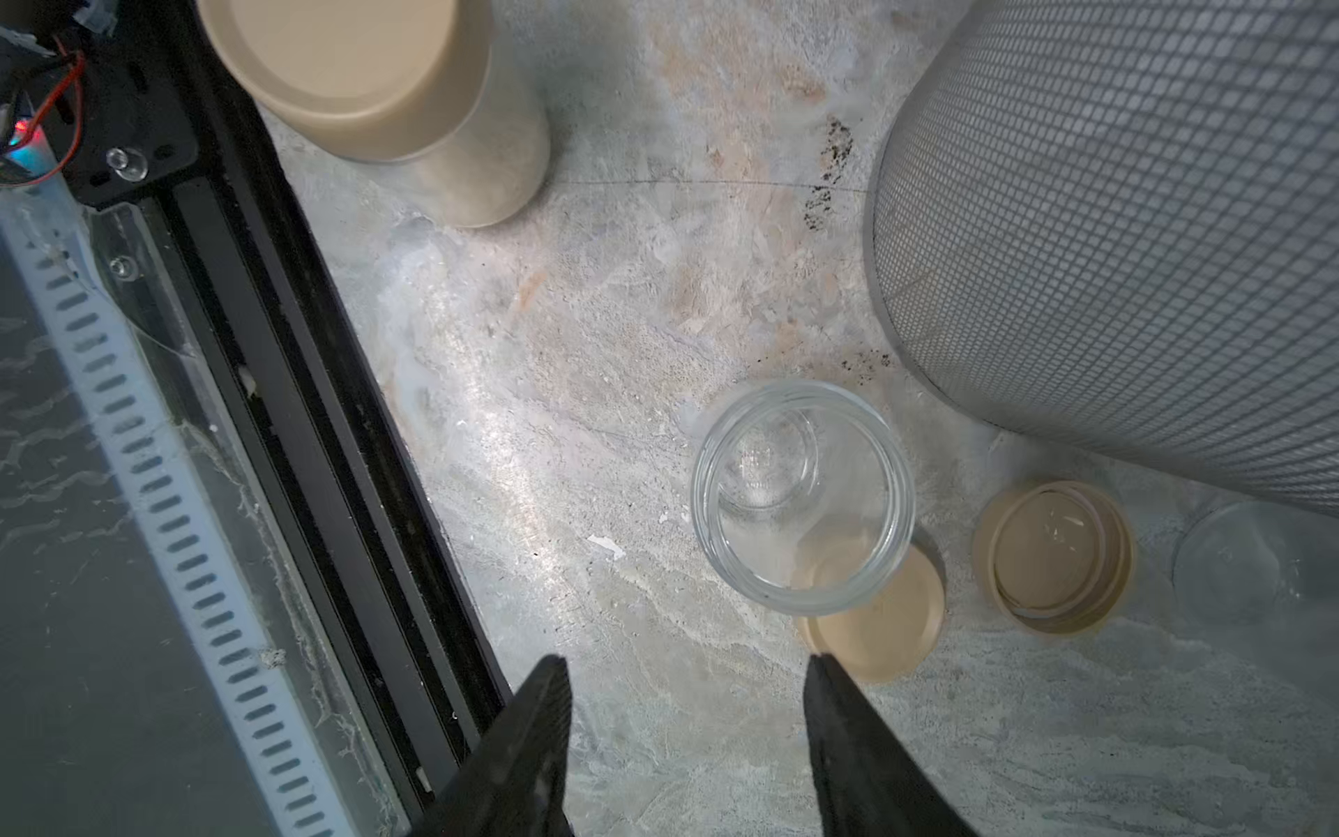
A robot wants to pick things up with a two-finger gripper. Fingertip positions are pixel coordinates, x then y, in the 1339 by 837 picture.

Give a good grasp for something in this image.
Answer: [[808, 457], [864, 379]]

